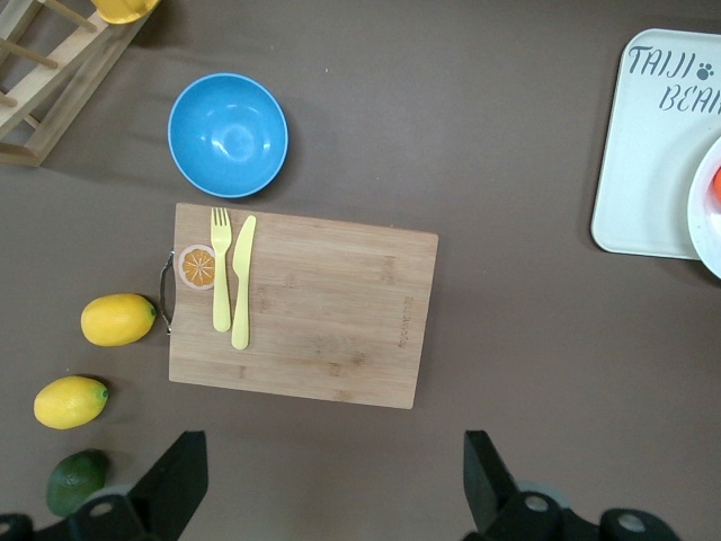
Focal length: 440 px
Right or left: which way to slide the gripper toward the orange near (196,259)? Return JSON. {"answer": "left"}
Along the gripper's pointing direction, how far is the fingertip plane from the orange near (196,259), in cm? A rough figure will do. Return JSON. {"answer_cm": 39}
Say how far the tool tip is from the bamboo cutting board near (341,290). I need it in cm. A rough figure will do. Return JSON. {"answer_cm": 40}
